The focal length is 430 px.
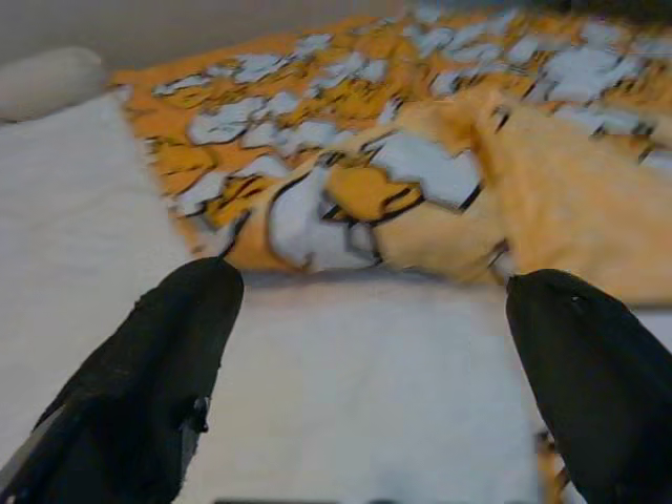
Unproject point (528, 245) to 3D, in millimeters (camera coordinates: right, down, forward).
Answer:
(139, -5, 313)

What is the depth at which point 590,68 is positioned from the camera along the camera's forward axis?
641 mm

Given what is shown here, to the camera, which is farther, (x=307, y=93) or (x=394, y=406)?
(x=307, y=93)

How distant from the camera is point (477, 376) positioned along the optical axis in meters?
0.293

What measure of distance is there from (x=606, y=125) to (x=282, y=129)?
421 millimetres

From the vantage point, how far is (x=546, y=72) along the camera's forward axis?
0.661 m

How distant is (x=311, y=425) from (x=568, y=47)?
76.0 cm

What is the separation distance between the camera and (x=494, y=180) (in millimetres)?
354

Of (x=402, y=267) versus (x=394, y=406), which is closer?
(x=394, y=406)

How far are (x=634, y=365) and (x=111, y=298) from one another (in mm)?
445

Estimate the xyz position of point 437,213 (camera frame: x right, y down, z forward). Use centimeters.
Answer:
(7.7, -3.0, 33.8)

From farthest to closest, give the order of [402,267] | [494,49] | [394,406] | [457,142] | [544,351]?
[494,49]
[457,142]
[402,267]
[394,406]
[544,351]

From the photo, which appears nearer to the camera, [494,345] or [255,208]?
[494,345]

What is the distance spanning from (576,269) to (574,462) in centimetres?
24.8

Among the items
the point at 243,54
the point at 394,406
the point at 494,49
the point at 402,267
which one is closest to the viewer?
the point at 394,406

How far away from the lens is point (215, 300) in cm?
8.8

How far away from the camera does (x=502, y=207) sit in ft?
1.095

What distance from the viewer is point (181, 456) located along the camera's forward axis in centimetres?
7.1

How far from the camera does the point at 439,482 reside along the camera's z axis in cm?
25.0

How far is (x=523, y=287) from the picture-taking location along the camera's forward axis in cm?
9.7

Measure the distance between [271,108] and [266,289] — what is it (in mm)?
430

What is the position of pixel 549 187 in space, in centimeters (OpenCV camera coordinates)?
(16.1, -4.9, 32.7)

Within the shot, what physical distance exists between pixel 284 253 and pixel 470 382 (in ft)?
0.579
